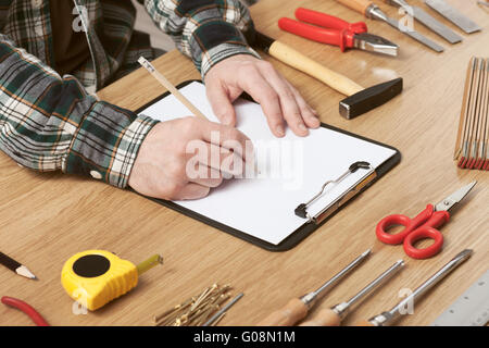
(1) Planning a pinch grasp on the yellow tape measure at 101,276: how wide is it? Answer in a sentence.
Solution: In reality, the yellow tape measure at 101,276 is 0.054 m wide.
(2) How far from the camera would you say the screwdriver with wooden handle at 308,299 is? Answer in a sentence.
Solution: The screwdriver with wooden handle at 308,299 lies at roughly 0.906 m from the camera.
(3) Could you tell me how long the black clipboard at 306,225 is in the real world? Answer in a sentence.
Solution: From one end to the other, the black clipboard at 306,225 is roughly 0.287 m.
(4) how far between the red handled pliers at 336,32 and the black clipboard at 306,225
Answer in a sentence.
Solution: Taking depth into account, the red handled pliers at 336,32 and the black clipboard at 306,225 are 0.401 m apart.
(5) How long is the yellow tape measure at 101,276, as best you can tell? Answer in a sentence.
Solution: The object referred to as the yellow tape measure at 101,276 is roughly 0.103 m long.
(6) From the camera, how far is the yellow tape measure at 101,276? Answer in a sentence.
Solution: The yellow tape measure at 101,276 sits 0.934 m from the camera.
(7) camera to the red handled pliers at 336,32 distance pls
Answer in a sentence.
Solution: The camera sees the red handled pliers at 336,32 at a depth of 1.316 m.
